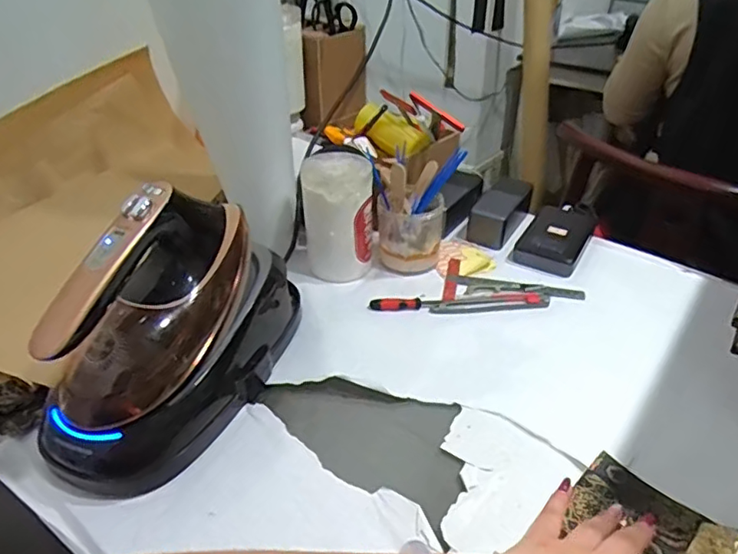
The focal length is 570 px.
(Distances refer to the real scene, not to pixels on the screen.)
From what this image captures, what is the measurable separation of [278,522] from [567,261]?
1.586ft

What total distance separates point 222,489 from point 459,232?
486mm

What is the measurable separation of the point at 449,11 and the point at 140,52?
750 millimetres

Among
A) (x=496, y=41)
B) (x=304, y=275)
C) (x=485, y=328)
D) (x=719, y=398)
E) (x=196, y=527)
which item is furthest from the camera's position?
(x=496, y=41)

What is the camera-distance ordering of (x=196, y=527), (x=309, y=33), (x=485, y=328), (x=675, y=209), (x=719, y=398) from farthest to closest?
1. (x=675, y=209)
2. (x=309, y=33)
3. (x=485, y=328)
4. (x=719, y=398)
5. (x=196, y=527)

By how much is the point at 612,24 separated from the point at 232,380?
1.71 metres

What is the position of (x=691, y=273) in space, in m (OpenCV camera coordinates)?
(0.405, -0.004, 0.721)

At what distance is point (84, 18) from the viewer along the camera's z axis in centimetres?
66.8

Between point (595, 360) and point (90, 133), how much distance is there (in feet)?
2.28

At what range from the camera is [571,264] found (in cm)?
73.8

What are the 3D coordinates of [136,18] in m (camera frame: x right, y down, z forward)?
(-0.315, -0.350, 0.778)

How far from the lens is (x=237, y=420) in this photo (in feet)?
1.79

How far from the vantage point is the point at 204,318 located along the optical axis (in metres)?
0.53

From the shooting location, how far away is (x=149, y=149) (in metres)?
0.85

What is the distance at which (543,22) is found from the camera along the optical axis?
133.8 centimetres

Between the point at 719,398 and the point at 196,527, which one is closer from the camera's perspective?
the point at 196,527

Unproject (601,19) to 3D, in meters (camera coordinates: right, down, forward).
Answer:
(0.705, -0.782, 1.745)

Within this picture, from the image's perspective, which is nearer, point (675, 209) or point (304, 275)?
point (304, 275)

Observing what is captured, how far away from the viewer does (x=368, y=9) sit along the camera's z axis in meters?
1.07

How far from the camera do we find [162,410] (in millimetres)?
493

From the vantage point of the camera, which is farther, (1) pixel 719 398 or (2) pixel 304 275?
(2) pixel 304 275

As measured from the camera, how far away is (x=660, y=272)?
0.73 meters

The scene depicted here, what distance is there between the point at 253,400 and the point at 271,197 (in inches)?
10.44
